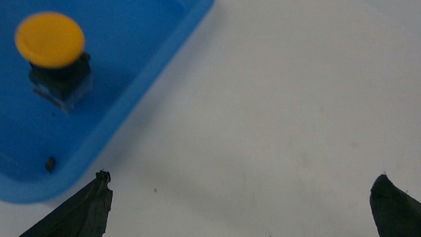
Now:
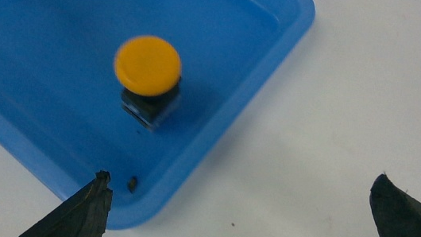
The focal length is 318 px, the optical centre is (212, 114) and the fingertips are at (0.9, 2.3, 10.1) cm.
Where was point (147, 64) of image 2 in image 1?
[50, 39]
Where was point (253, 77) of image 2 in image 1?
[160, 54]
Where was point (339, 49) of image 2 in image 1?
[240, 29]
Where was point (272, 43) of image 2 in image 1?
[178, 24]
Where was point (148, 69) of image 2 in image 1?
[50, 42]
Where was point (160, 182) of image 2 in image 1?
[77, 154]
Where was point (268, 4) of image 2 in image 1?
out of view
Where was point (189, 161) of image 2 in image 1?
[104, 132]
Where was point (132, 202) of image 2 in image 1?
[49, 177]
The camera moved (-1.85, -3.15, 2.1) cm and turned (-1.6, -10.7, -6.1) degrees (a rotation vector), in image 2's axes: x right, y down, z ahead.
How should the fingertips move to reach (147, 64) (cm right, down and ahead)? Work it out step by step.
In image 1: (50, 39)
Lens distortion: small
Without the rotation = (50, 39) rotated by (1.6, 10.7, 6.1) degrees = (127, 22)
Shift in y = 22 - 64 = -42 px
Pixels from centre = 22 - 114 = -92 px
Depth = (focal length * move down - pixels from centre * move ahead) / shift = (318 * (-3.15) - (-92) * 2.1) / (-42) = (-1001.7 - (-193.2)) / (-42) = -808.5 / (-42) = 19.2 cm
Right of the camera = (x - centre x) * depth / focal length = (147 - 212) * 19.2 / 318 = -3.9 cm
Down from the camera = (y - centre y) * depth / focal length = (64 - 114) * 19.2 / 318 = -3.0 cm
From the fingertips = (right, down, depth) - fingertips = (-3.9, -3.0, 19.2) - (0.9, 2.3, 10.1) = (-4.8, -5.3, 9.1) cm
Would the fingertips close on that exact spot? no
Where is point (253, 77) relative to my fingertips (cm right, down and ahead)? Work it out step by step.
In image 1: (160, 54)
Lens distortion: small
Without the rotation = (160, 54) rotated by (1.6, 10.7, 6.1) degrees = (227, 43)
Shift in y = 43 - 77 = -34 px
Pixels from centre = 43 - 114 = -71 px
Depth = (focal length * move down - pixels from centre * move ahead) / shift = (318 * (-3.15) - (-71) * 2.1) / (-34) = (-1001.7 - (-149.1)) / (-34) = -852.6 / (-34) = 25.1 cm
Right of the camera = (x - centre x) * depth / focal length = (253 - 212) * 25.1 / 318 = 3.2 cm
Down from the camera = (y - centre y) * depth / focal length = (77 - 114) * 25.1 / 318 = -2.9 cm
From the fingertips = (right, down, depth) - fingertips = (3.2, -2.9, 25.1) - (0.9, 2.3, 10.1) = (2.3, -5.2, 15.0) cm
Would the fingertips close on that exact spot? no
